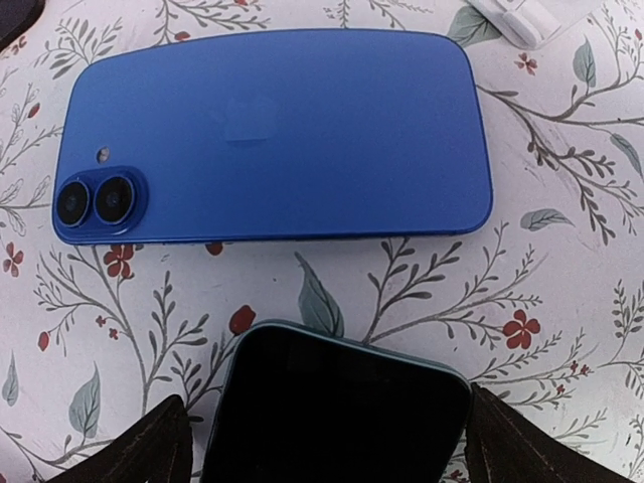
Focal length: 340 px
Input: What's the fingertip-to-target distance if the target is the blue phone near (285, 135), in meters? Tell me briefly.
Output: Estimated at 0.084 m.
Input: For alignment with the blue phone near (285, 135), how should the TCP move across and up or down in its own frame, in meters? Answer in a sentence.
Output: Move 0.012 m left and 0.073 m up.
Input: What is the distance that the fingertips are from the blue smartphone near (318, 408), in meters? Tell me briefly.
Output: 0.004 m from the fingertips.
